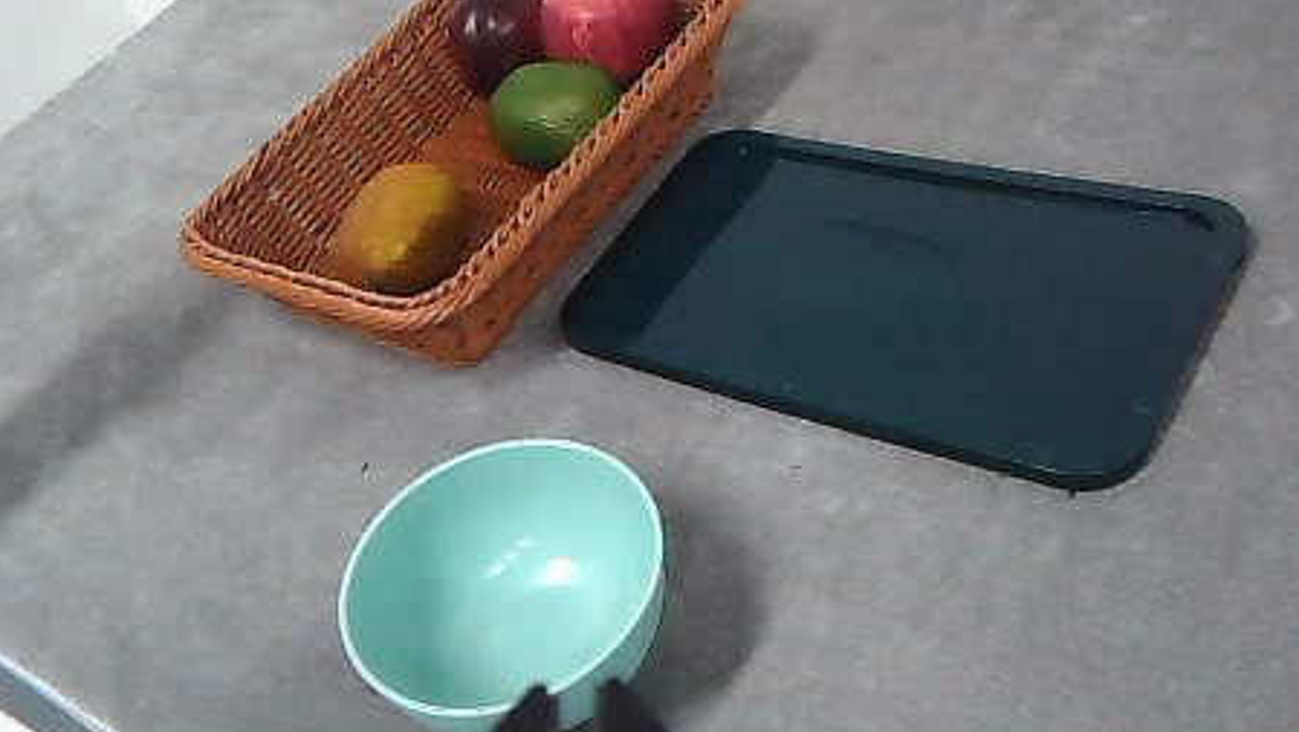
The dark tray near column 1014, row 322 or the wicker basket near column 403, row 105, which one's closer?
the dark tray
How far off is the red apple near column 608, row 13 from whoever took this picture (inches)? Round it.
26 inches
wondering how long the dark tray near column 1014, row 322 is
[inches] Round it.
10 inches
